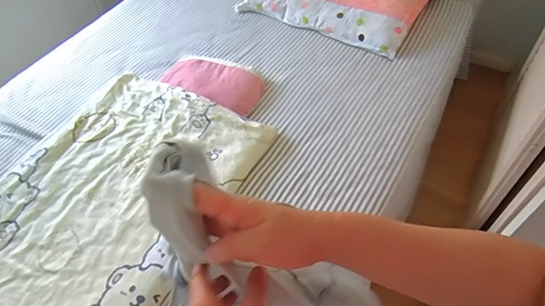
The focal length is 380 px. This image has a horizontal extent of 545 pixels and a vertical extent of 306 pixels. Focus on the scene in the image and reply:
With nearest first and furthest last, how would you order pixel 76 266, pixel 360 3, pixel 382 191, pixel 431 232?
pixel 431 232, pixel 76 266, pixel 382 191, pixel 360 3

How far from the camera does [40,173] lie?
1.194 metres

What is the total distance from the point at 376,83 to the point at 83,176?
3.430ft

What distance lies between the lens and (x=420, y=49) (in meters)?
1.401

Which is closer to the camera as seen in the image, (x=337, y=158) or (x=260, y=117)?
(x=337, y=158)

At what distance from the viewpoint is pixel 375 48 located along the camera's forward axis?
142.0 centimetres

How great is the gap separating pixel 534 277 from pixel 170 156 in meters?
0.349

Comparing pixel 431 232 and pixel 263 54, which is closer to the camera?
pixel 431 232

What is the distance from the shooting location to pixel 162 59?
1.551 m

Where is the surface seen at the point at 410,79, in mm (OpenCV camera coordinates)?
(524, -279, 1408)

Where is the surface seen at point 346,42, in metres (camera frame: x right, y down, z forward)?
(0.291, -0.437, 1.466)

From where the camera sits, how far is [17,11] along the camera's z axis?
205.8 centimetres

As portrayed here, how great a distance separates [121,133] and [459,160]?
55.68 inches

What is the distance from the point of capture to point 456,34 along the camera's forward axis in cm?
146.8

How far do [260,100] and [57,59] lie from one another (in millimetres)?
943

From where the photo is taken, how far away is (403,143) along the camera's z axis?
1167 mm

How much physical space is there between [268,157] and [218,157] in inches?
6.07

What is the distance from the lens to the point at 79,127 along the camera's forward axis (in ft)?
4.231

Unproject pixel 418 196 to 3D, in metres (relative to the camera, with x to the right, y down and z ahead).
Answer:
(0.617, 0.180, 1.586)

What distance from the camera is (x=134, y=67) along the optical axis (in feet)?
5.040

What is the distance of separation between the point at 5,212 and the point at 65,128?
0.308 meters

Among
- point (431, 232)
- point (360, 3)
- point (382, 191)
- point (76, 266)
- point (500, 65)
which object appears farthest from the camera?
point (500, 65)

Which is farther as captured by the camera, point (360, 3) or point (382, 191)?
point (360, 3)
